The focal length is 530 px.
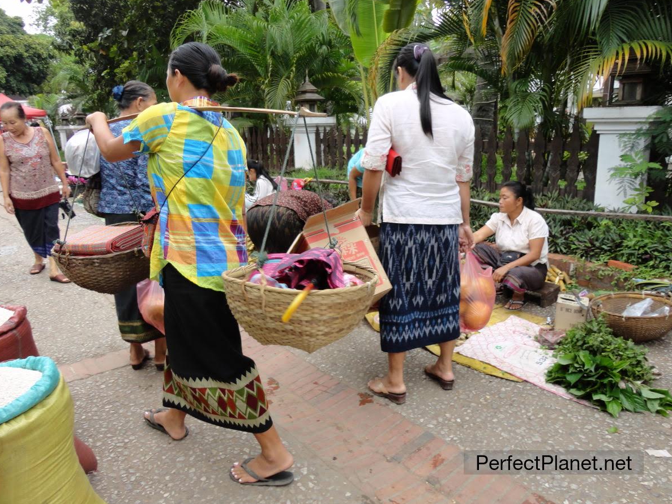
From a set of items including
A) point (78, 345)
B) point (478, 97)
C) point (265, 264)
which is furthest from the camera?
point (478, 97)

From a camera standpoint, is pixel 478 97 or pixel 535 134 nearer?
pixel 535 134

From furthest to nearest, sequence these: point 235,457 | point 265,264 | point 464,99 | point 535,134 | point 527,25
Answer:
point 464,99 > point 535,134 > point 527,25 > point 235,457 > point 265,264

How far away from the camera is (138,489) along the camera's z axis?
7.86ft

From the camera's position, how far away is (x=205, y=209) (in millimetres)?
2163

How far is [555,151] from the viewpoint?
5.33 m

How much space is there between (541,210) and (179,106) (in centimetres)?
382

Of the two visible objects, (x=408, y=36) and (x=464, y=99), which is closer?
(x=408, y=36)

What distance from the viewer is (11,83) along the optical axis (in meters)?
25.8

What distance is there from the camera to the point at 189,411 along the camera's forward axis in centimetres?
251

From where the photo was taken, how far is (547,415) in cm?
283

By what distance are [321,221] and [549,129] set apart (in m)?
3.73

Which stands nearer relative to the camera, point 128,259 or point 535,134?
point 128,259

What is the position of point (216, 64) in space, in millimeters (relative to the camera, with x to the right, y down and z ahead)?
(-510, -802, 2247)

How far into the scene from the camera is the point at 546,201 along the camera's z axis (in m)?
5.30

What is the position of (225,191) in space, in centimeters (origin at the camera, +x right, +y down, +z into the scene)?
(-46, -26, 222)

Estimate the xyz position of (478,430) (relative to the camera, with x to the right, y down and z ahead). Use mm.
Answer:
(736, 921, 2740)

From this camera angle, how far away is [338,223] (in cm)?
293

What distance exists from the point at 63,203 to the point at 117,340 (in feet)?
6.68

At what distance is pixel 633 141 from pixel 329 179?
3.62 m

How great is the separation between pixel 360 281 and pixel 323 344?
43 cm

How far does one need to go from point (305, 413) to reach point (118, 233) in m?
1.40

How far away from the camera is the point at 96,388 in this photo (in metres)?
3.33
